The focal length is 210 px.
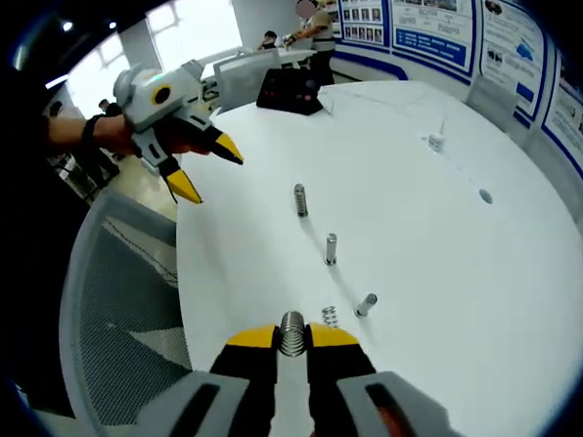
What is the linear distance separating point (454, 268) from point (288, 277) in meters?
0.243

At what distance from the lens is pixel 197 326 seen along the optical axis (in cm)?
22.9

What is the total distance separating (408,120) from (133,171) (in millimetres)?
3177

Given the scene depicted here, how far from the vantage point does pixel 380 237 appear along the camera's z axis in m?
0.274

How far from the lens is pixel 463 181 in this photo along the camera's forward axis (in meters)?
0.316

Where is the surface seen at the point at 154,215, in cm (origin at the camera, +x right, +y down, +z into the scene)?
(-25.1, -0.8, 31.6)

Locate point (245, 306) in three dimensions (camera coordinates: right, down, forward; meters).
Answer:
(-0.060, 0.112, 0.241)

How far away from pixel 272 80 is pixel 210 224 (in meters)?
0.526

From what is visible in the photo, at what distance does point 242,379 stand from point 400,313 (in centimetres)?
22.3

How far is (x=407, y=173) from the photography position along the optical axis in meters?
0.344

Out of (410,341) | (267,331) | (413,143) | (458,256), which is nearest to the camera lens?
(267,331)

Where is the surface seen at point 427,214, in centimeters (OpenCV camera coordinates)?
(22.2, -0.9, 28.3)

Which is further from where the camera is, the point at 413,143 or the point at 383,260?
the point at 413,143

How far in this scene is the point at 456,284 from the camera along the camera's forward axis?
0.680 ft

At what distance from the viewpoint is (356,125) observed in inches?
18.39

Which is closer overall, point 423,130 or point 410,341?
point 410,341

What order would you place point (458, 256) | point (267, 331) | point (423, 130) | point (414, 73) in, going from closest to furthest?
point (267, 331)
point (458, 256)
point (423, 130)
point (414, 73)

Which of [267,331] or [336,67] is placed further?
[336,67]

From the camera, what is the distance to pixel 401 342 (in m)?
0.184

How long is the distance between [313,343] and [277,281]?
0.594 feet

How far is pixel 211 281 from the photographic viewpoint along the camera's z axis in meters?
0.268

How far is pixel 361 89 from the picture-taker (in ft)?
2.122

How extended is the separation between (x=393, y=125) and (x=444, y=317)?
466 mm
